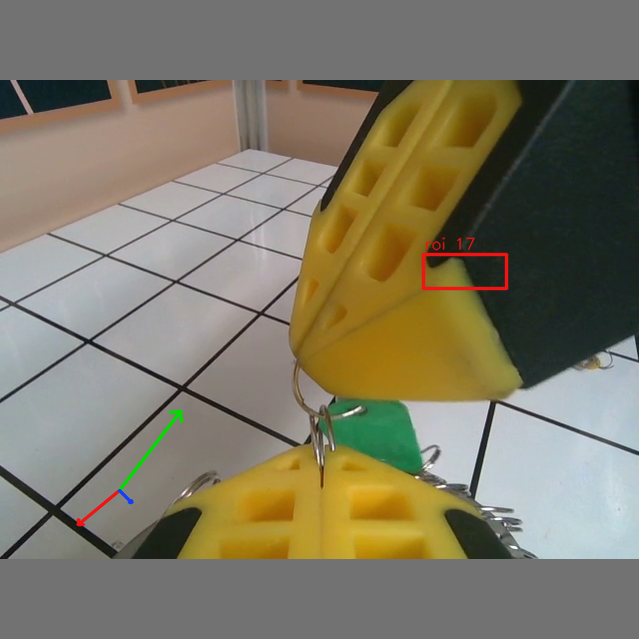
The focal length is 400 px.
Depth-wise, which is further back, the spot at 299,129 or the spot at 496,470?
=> Of the spot at 299,129 and the spot at 496,470, the one sitting further away is the spot at 299,129.
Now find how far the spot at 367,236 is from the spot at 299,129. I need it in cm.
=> The spot at 299,129 and the spot at 367,236 sit about 73.5 centimetres from each other.
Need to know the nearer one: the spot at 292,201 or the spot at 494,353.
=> In the comparison between the spot at 292,201 and the spot at 494,353, the closer to the camera is the spot at 494,353.
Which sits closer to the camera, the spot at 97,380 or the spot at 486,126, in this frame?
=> Between the spot at 486,126 and the spot at 97,380, the nearer to the camera turns out to be the spot at 486,126.
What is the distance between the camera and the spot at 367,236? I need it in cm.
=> The spot at 367,236 appears at a camera distance of 7.3 centimetres.
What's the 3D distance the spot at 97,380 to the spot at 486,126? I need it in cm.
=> The vector from the spot at 97,380 to the spot at 486,126 has a length of 30.1 centimetres.
